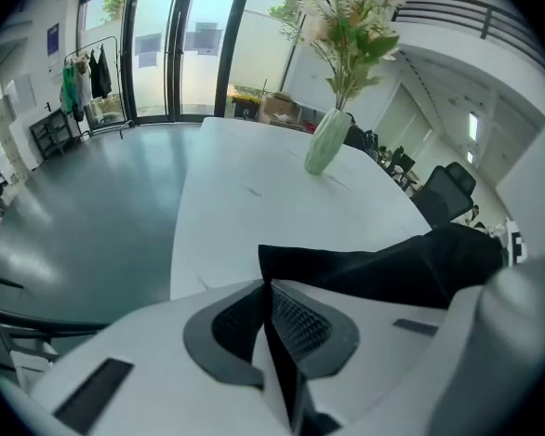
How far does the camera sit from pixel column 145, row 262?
0.703 m.
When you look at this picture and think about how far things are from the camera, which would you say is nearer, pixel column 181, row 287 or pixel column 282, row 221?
Pixel column 181, row 287.
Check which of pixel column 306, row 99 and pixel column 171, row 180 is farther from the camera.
Pixel column 306, row 99.
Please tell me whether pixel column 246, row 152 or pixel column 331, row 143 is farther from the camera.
Pixel column 246, row 152.
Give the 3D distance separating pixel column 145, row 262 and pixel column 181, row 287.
0.985 m.
